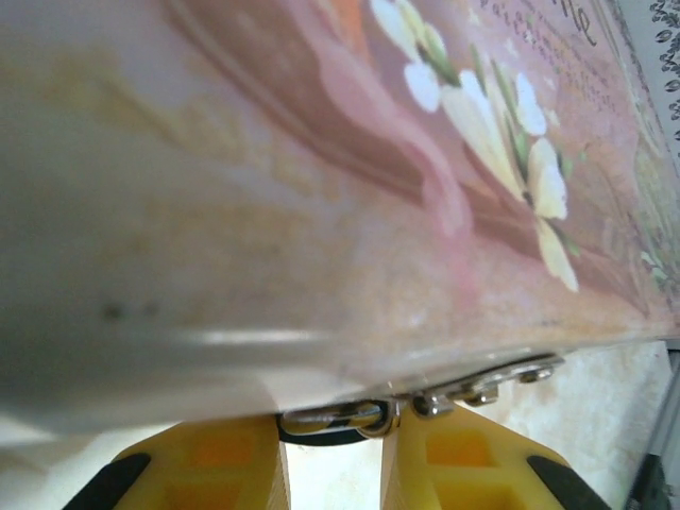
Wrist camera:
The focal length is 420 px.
greater camera distance (point <55, 476>, point <445, 477>):
point <55, 476>
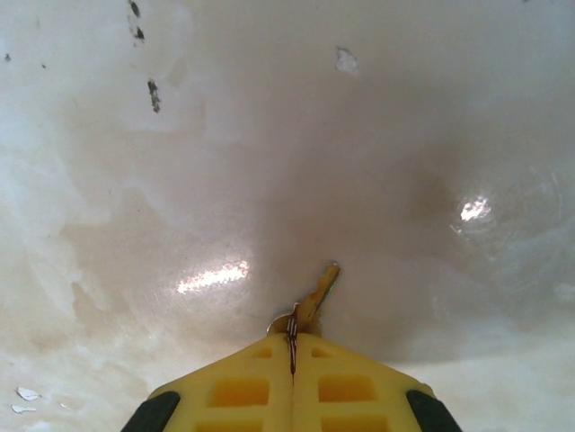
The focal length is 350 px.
greater camera distance (point <103, 391>, point <181, 279>):
point <103, 391>
